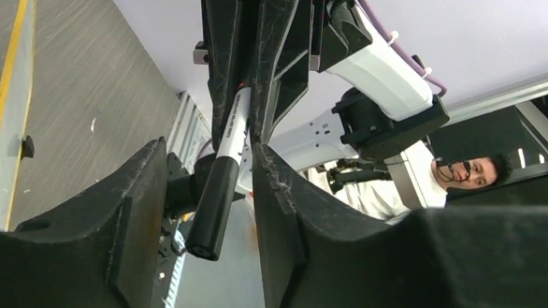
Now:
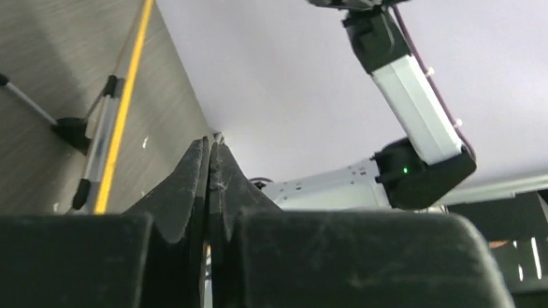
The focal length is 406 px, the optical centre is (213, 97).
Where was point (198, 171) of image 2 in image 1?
on the gripper
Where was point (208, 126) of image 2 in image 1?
[169, 87]
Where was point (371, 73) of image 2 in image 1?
moved
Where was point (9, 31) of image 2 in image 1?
out of view
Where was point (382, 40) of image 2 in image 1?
moved
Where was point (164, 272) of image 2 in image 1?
on the gripper
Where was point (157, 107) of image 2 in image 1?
[103, 81]
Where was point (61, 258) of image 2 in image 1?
on the gripper
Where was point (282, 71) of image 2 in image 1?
hidden
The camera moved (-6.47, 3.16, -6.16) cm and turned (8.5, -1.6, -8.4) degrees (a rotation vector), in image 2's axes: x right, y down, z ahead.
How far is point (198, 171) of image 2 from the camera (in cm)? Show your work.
In image 1: it moves with the camera, so can't triangulate
Depth by eye ≈ 10.5 cm
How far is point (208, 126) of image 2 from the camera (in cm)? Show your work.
In image 1: (169, 87)
Lens distortion: small
Corrected for the turn = (169, 87) rotated by (-8.5, 1.6, 8.4) degrees = (178, 142)
Shift in x = 178 - 208 = -30 px
Pixels from centre = 178 - 213 = -35 px
Depth = (focal length * move right - pixels from centre * move ahead) / shift = (406 * (-6.47) - (-35) * (-6.16)) / (-30) = (-2626.82 - 215.6) / (-30) = -2842.42 / (-30) = 94.7 cm
